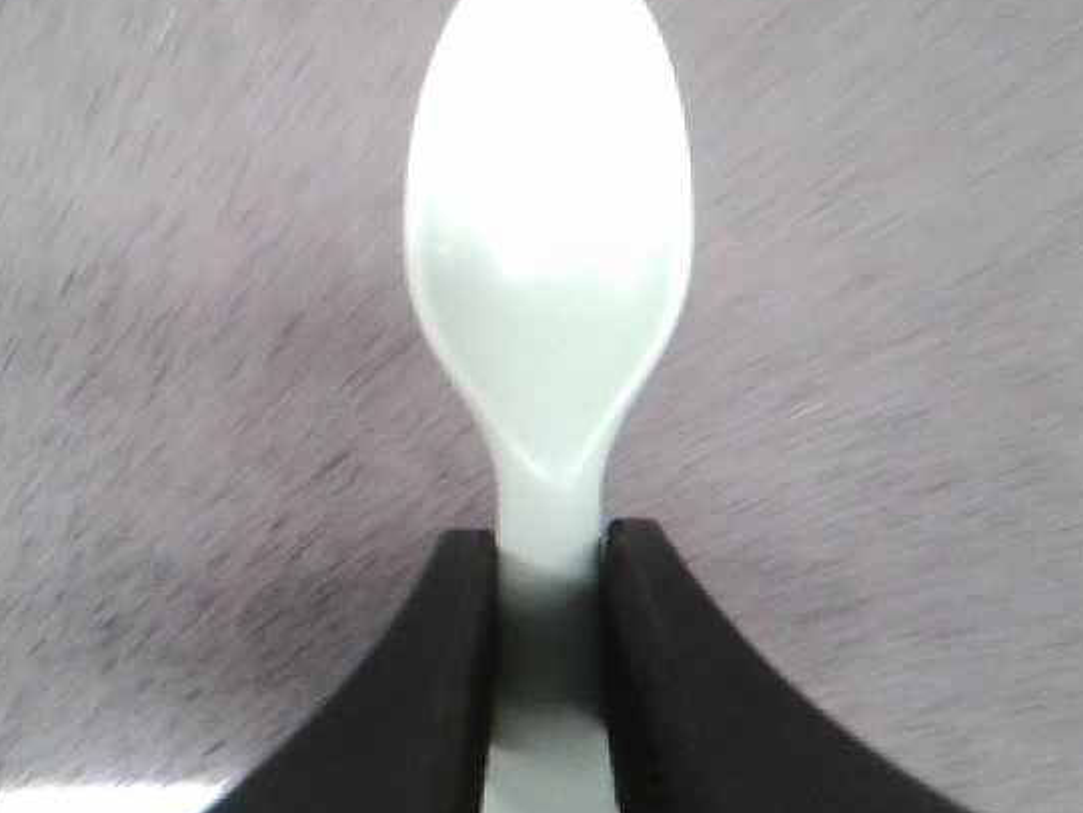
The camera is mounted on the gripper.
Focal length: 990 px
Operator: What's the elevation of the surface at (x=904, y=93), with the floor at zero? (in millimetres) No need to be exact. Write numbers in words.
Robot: Zero millimetres
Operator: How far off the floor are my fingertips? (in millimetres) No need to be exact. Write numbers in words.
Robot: One hundred forty millimetres
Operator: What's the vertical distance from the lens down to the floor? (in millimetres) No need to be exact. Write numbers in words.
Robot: Two hundred sixty-two millimetres
